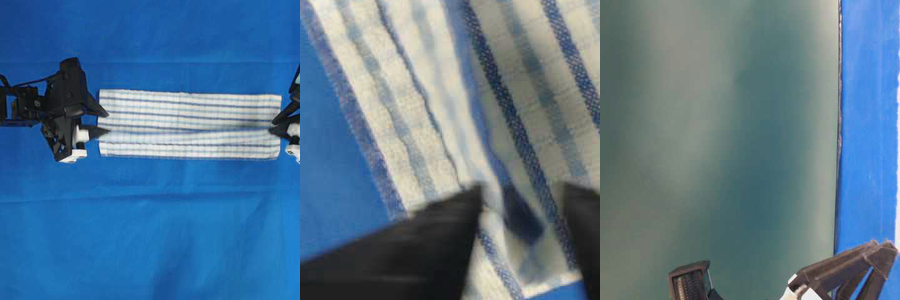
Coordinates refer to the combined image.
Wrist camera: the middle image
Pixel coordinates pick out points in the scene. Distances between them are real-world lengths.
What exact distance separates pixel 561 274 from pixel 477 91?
0.072 m

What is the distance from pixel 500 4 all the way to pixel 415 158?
63 mm

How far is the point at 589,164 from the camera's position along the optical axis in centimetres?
21.6

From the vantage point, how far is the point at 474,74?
8.94 inches

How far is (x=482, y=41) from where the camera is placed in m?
0.226

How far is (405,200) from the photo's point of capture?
240 mm

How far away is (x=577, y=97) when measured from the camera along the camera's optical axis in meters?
0.217

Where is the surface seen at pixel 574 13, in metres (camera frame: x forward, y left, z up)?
(0.218, -0.043, 0.047)

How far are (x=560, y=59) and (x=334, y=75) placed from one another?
8.5 cm

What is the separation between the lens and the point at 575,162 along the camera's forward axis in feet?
0.714

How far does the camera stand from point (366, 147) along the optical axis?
9.45 inches

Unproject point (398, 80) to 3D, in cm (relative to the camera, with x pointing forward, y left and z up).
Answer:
(23.5, 1.9, 2.5)

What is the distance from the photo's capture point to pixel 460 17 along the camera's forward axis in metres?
0.227

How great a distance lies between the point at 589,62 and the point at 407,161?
0.075m
